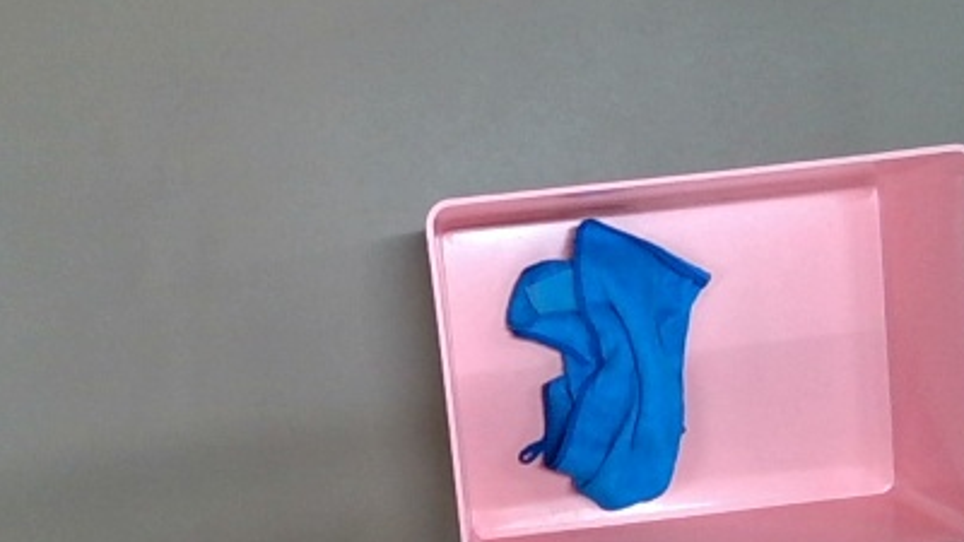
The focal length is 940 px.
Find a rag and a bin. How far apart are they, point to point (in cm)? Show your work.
Rag: pixel (613, 360), depth ≈ 60.8 cm
Bin: pixel (926, 360), depth ≈ 59.7 cm
Difference across the image ≈ 20.0 cm
Depth difference = 60.8 - 59.7 = 1.1 cm
Distance = √(difference across the image² + depth difference²) = √(20.0² + 1.1²) = 20.0 cm
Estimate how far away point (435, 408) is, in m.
0.65
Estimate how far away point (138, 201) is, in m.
0.63
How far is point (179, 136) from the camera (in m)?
0.62
